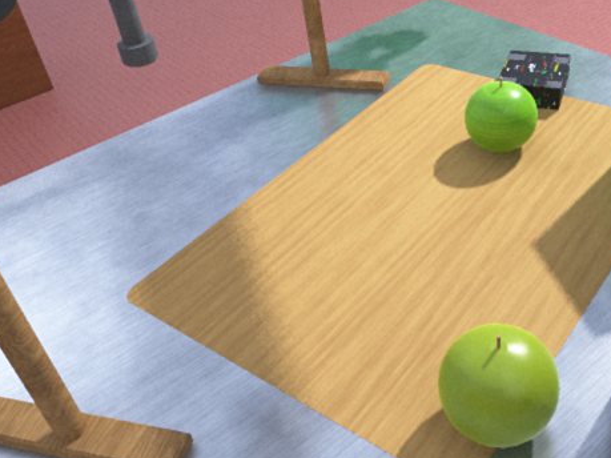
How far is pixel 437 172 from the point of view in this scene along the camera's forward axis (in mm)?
680

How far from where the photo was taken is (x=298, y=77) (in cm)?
85.2

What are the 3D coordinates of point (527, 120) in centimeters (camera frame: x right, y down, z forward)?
(21.1, -10.3, 64.9)

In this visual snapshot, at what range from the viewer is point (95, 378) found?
0.552 m

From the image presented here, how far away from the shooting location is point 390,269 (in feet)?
1.925

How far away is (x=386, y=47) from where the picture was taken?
90.8cm

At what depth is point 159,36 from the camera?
2.782 m

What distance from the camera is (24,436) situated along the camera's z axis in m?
0.508

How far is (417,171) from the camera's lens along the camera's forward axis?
2.255 ft

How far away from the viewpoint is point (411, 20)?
0.961 m
